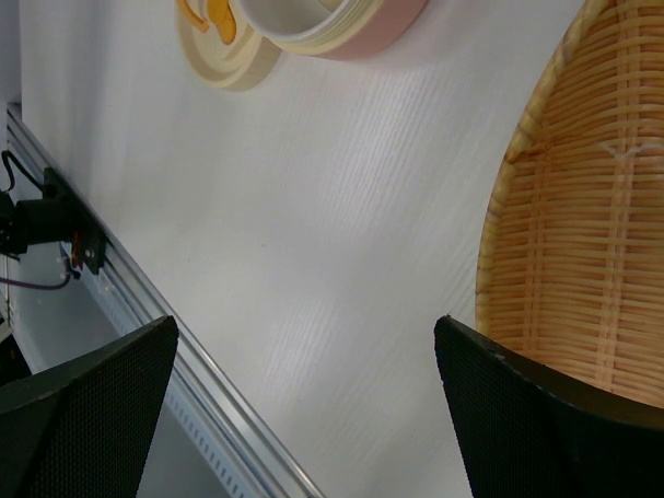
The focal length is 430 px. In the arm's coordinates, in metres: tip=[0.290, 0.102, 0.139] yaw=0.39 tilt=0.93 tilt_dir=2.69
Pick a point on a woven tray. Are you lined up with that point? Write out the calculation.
Woven tray: pixel (570, 274)
Where the gripper would land, going straight down: (455, 264)
Offset right in the image ≈ 0.060 m
Offset up in the image ≈ 0.006 m (measured parallel to the ground, though from here the point appears below the landing spot)
Image right, in the arm's axes = (cos(yaw), sin(yaw)) = (cos(0.39), sin(0.39)) = (0.925, 0.380)
Image up, in the arm's axes = (-sin(yaw), cos(yaw)) = (-0.380, 0.925)
Move = offset right × image right + offset up × image up = 0.060 × (0.925, 0.380) + 0.006 × (-0.380, 0.925) = (0.053, 0.028) m
New position = tip + move = (0.290, 0.102) + (0.053, 0.028) = (0.343, 0.130) m
Length of the move = √(0.053² + 0.028²) = 0.060 m
Lined up (within 0.02 m)? 0.060 ≥ 0.02, so no
